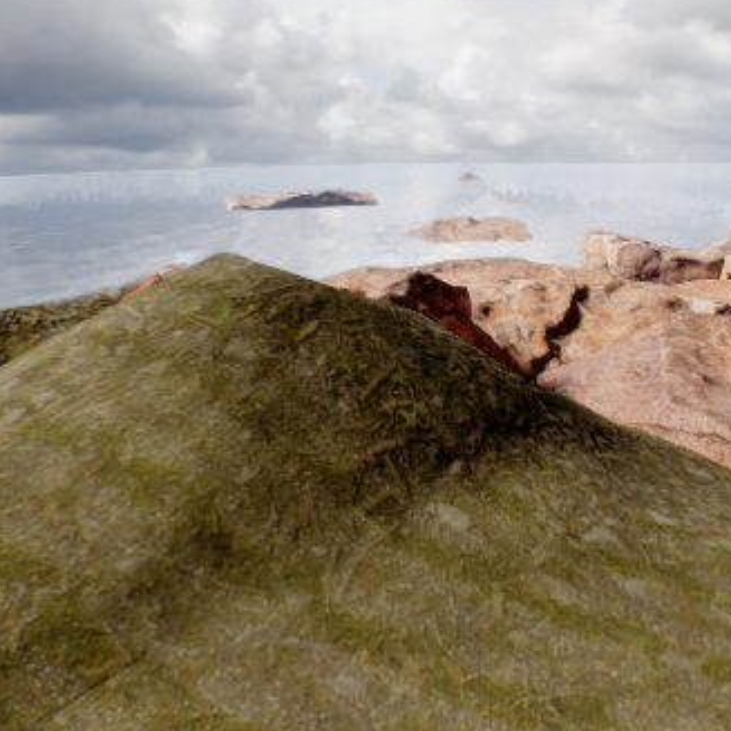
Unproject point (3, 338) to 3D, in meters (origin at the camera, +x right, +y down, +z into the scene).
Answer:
(-17.77, -1.82, 40.45)

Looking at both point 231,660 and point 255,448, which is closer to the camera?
point 231,660

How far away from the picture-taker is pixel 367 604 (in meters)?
15.5

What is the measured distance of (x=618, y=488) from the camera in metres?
22.2

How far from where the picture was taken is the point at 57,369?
2221 centimetres

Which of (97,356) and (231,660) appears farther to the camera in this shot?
(97,356)

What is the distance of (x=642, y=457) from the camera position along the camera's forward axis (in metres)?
26.8

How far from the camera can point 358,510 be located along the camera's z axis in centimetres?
1773

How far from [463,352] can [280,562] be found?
39.8ft

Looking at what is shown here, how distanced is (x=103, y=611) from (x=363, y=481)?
6046 mm

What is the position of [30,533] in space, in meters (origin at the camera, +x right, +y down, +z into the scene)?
(-6.37, 3.09, 16.42)

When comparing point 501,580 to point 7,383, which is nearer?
point 501,580

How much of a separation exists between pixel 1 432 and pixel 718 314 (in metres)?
50.9

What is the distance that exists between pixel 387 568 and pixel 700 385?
31.1 metres

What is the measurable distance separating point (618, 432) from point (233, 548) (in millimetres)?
17787

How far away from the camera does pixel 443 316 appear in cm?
4411

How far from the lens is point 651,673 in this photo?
13228mm

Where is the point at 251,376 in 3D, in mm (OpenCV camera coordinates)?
(-2885, 150, 20638)

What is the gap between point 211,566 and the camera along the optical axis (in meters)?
16.1

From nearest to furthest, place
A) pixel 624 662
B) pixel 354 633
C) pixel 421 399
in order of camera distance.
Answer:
pixel 624 662 < pixel 354 633 < pixel 421 399

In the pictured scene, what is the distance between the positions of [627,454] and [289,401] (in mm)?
12920

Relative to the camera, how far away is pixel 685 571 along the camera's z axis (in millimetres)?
17254

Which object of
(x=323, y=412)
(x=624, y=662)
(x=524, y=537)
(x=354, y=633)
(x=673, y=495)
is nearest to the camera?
(x=624, y=662)
